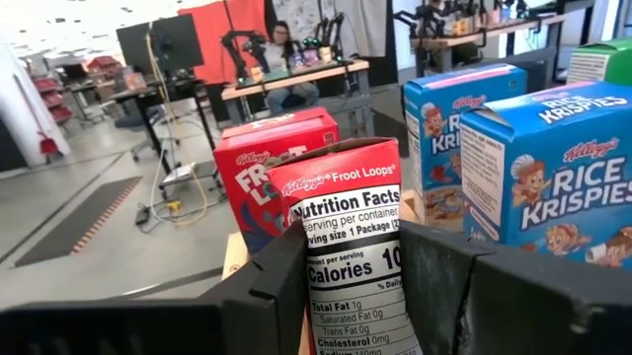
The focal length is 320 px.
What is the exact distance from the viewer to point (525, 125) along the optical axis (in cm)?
12.8

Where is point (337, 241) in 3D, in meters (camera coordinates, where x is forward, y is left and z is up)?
(0.094, -0.005, -0.018)

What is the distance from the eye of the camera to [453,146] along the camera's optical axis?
22.5 cm

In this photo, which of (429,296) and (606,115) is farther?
(606,115)

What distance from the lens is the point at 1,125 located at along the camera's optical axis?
3.499m

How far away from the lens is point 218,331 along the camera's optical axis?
0.117 ft

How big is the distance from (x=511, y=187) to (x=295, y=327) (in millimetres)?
111

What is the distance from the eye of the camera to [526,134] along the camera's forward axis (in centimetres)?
12.5

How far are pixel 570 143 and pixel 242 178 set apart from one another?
0.151m

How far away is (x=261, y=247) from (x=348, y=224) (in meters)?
0.114

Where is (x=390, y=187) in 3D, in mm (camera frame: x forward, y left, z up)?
(97, -22, -2)

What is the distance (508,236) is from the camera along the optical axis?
145 mm

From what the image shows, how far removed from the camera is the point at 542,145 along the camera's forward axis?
12.7cm

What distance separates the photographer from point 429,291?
7.2cm

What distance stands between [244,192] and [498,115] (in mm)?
131

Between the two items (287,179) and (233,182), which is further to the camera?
(233,182)

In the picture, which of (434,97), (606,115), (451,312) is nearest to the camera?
(451,312)

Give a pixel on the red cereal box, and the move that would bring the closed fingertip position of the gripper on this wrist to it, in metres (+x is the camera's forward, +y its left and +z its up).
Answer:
(348, 246), offset (-0.016, 0.002, 0.000)
